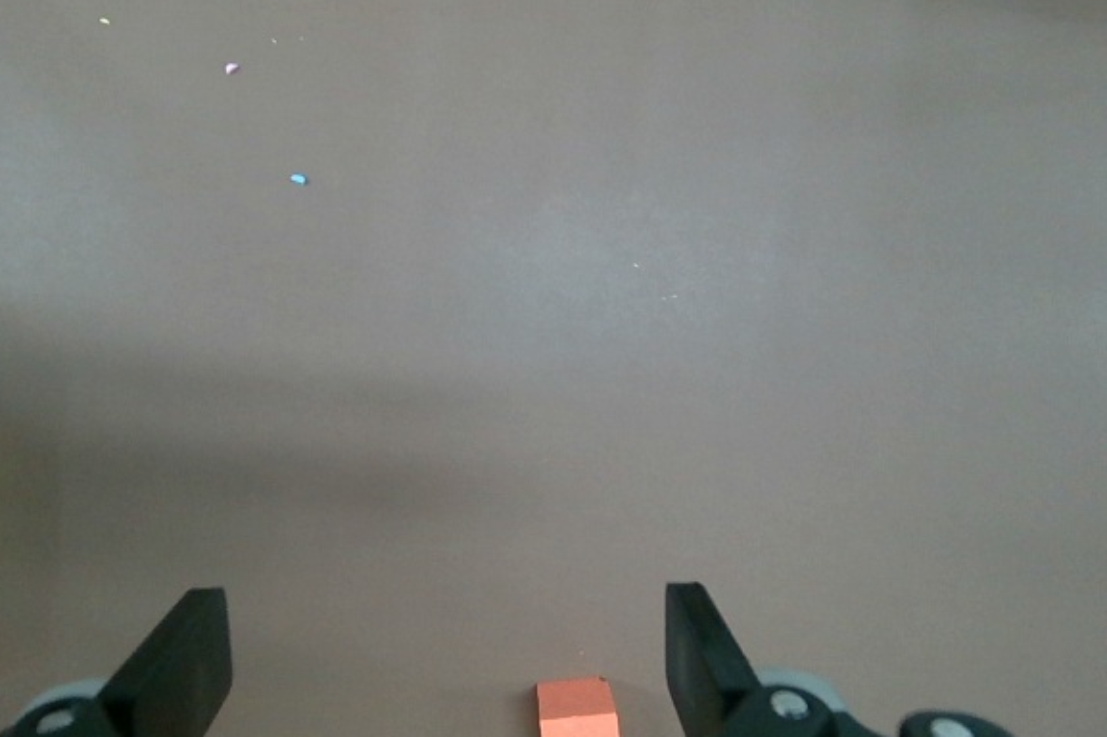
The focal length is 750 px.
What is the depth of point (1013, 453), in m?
0.621
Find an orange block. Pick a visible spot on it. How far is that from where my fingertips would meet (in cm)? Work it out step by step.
Where the fingertips would meet: at (448, 593), depth: about 16.4 cm
Orange block: at (580, 732), depth: about 56.9 cm
Forward = object depth - fingertip depth = 56.9 - 16.4 = 40.5 cm
Right of the fingertips: about 7.5 cm
Down from the fingertips: about 25.6 cm
Distance = sqrt(forward^2 + right^2 + down^2) = sqrt(40.5^2 + 7.5^2 + 25.6^2) = 48.5 cm
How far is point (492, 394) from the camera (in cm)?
61.9
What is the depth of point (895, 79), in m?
0.615
